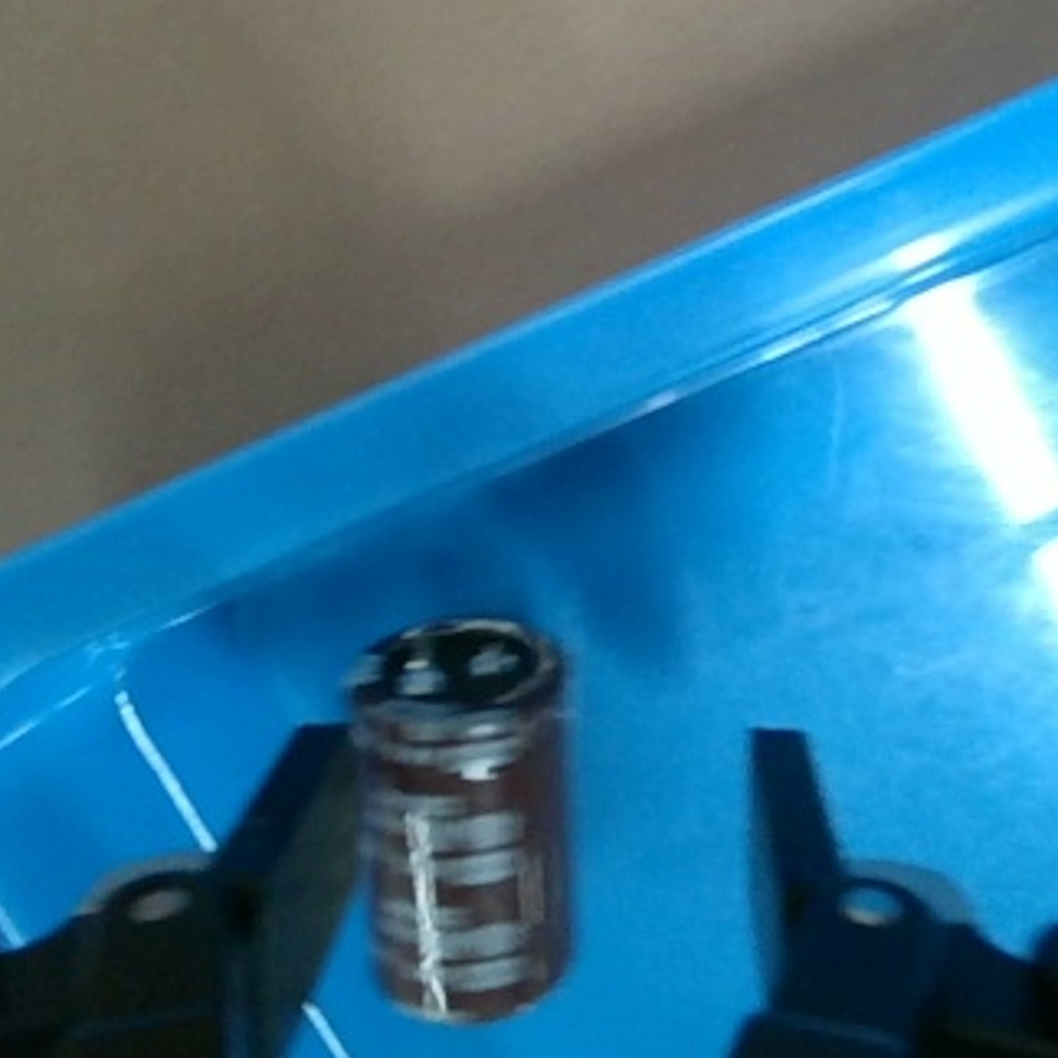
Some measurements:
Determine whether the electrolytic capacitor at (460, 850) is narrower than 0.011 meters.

no

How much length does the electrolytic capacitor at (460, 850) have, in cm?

4.7 centimeters

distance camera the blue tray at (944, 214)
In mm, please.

137 millimeters

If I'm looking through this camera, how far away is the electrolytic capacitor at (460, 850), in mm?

146 millimeters

